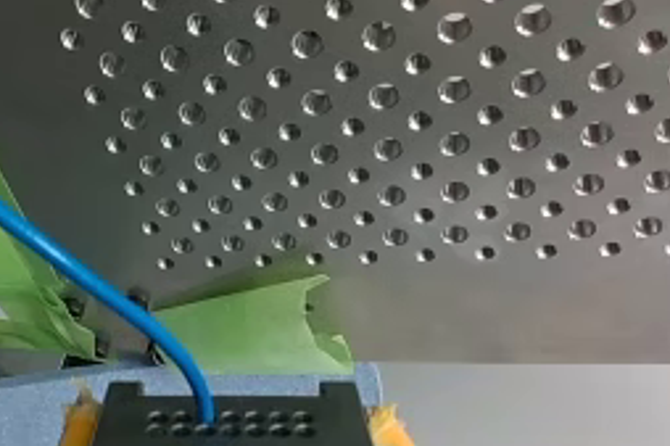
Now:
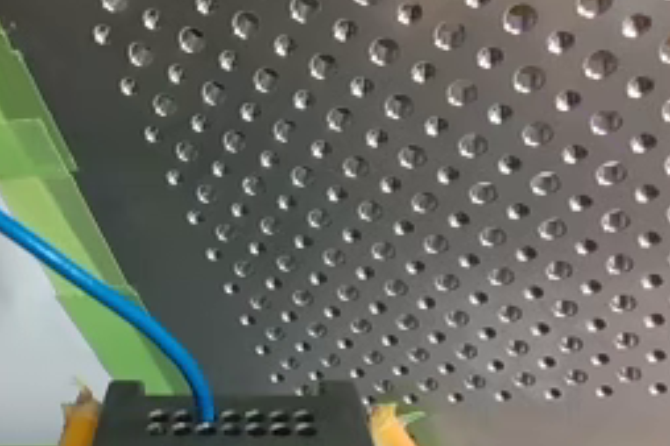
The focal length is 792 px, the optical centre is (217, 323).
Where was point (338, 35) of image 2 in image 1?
out of view
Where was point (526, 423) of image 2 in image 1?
[441, 290]
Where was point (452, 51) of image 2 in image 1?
out of view
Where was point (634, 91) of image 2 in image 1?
out of view
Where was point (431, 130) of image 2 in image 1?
out of view
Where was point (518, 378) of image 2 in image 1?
[442, 234]
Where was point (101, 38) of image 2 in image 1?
out of view
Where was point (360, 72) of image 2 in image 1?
out of view
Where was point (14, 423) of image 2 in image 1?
out of view
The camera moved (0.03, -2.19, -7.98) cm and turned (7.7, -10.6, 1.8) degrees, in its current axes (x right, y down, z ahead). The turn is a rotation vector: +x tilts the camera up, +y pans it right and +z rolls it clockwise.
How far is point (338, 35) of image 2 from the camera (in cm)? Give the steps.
In image 1: out of view, so can't triangulate
Depth by eye: about 25.2 cm
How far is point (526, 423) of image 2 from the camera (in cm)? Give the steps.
In image 1: (441, 290)
Lens distortion: small
Corrected for the turn = (441, 290) rotated by (-7.7, 10.6, -1.8) degrees = (612, 388)
Parallax in x = 612 - 526 = 86 px
Pixels from centre = 612 - 217 = 395 px
Depth = (focal length * move right - pixels from centre * move ahead) / parallax = (792 * 0.03 - 395 * (-7.98)) / 86 = (23.76 - (-3152.1)) / 86 = 3175.86 / 86 = 36.9 cm
